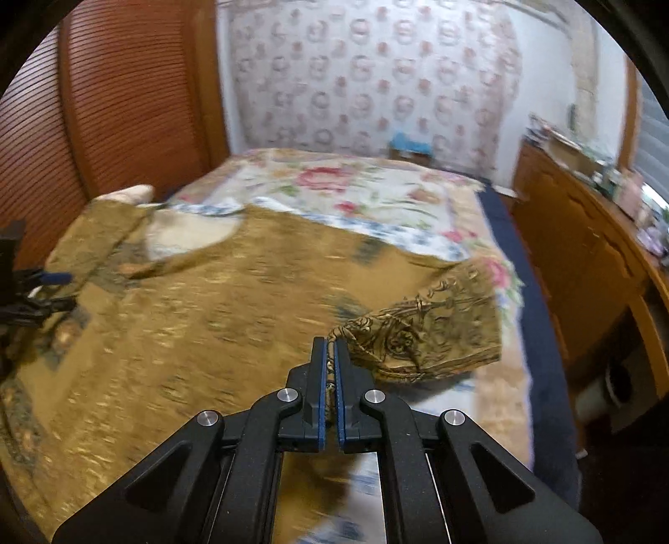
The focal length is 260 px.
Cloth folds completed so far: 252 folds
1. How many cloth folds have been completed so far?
252 folds have been completed so far.
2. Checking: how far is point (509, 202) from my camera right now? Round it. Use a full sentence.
The z-distance from the camera to point (509, 202) is 158 centimetres.
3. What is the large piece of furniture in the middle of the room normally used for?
Sleeping and resting.
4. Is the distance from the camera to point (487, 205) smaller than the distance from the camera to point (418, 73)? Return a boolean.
true
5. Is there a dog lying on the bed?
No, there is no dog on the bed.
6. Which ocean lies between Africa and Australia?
The Indian Ocean lies between Africa and Australia.
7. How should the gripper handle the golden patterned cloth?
Pinch it gently by an edge and lift slowly so the fabric doesn't snag or tear.
